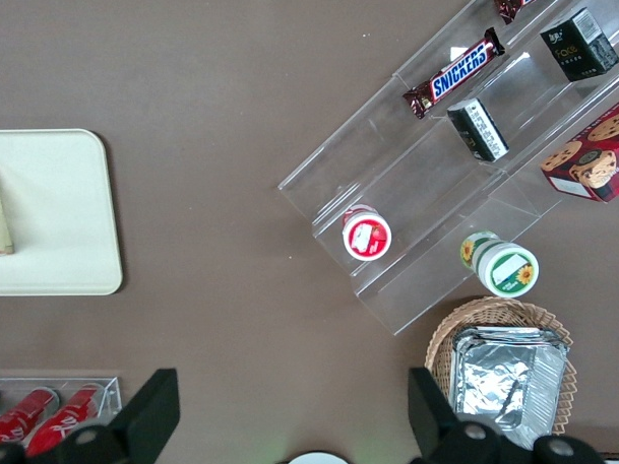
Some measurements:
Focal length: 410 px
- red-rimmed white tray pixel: Not visible
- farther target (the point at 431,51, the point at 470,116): The point at 431,51
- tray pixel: 61,210
